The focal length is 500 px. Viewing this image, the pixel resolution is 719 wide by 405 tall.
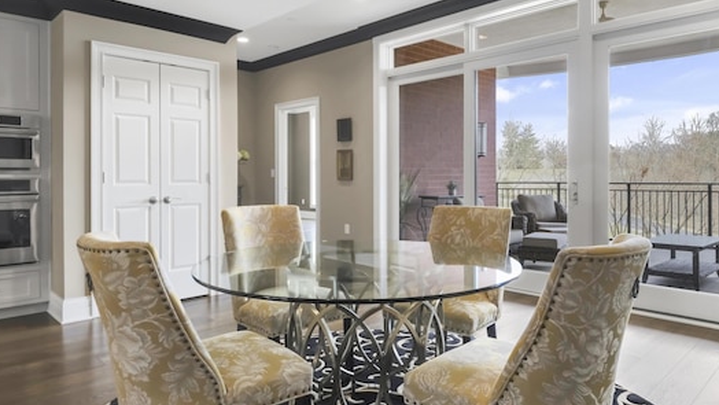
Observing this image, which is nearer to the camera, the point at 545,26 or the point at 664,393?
the point at 664,393

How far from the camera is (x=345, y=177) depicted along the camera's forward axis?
18.5 feet

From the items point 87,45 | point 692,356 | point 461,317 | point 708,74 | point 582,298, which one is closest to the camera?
point 582,298

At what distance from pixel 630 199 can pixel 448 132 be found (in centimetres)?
180

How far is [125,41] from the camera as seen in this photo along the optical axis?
4.06 m

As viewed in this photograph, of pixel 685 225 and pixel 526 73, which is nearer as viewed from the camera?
pixel 685 225

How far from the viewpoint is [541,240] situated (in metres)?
4.18

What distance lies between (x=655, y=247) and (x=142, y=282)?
11.6 ft

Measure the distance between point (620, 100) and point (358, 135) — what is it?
2.68 meters

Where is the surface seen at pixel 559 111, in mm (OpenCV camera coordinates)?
(1618, -733, 3996)

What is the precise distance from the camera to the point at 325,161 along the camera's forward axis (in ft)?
19.4

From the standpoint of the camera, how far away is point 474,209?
9.26 feet

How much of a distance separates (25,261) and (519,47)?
4.28m

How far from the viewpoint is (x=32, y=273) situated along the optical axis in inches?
158

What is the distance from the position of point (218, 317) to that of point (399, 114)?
9.01 ft

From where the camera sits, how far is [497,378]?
1454 millimetres

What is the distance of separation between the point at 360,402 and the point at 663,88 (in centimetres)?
300

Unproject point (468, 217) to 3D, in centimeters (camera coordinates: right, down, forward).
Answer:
(62, 9, 284)

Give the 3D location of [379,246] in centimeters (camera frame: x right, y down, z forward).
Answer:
(11, 24, 280)

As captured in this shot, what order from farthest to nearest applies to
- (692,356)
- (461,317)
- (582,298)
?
(692,356)
(461,317)
(582,298)

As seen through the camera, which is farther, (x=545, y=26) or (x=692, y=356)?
(x=545, y=26)

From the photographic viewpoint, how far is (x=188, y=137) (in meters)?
4.41

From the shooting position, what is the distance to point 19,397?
8.09ft
